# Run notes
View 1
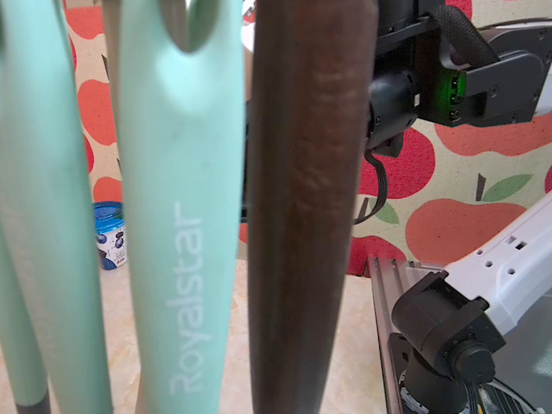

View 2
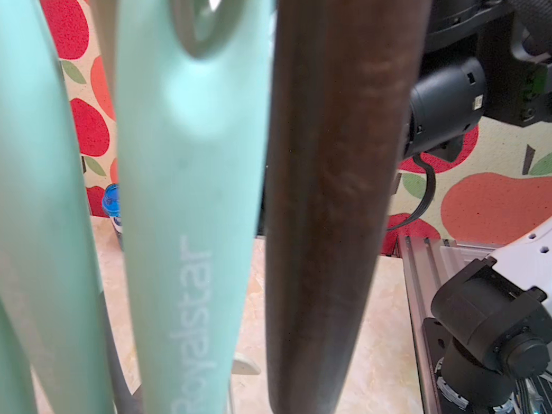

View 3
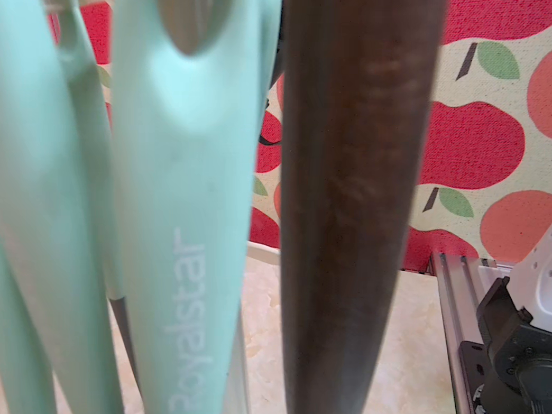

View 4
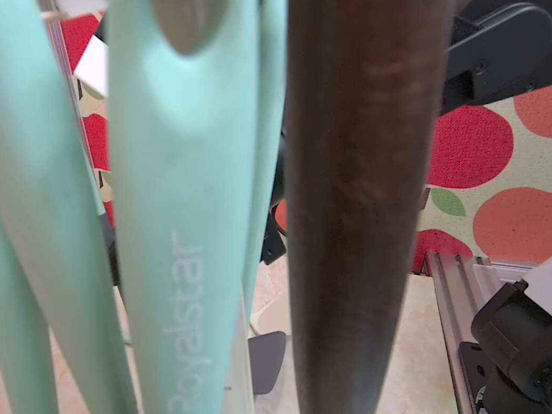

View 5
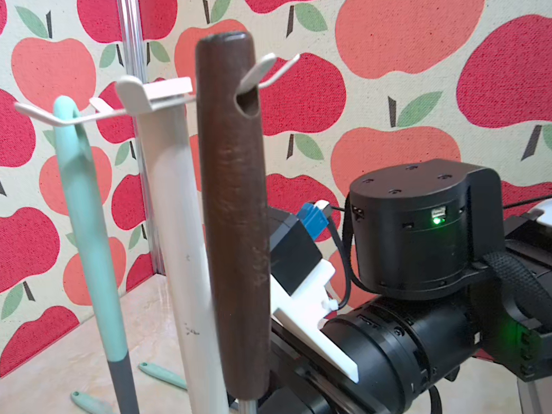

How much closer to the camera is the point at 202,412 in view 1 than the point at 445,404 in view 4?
39.5 centimeters.
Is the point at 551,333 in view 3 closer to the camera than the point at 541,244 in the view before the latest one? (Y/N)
Y.
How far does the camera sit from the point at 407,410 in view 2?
44.0 centimeters.
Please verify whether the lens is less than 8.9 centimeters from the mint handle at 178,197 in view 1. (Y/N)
Y.
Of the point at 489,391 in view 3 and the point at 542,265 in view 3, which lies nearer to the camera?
The point at 542,265 in view 3.
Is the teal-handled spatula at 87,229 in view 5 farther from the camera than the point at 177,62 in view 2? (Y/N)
Y.
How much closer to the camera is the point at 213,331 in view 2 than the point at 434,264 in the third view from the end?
64.1 centimeters.
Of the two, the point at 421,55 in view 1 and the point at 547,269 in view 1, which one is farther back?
The point at 547,269 in view 1.
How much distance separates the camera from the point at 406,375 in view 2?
48.2 centimeters.
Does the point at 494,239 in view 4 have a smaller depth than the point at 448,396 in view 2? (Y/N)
N.
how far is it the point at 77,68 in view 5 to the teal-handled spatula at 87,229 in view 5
69.5 centimeters.
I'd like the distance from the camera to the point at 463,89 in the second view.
22.3 centimeters.
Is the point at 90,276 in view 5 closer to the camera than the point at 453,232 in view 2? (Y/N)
Y.
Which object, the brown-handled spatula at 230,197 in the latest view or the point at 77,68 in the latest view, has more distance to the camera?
The point at 77,68 in the latest view.
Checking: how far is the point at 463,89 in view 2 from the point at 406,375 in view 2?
36.6 centimeters.
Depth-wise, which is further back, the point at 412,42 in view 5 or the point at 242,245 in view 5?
The point at 412,42 in view 5.
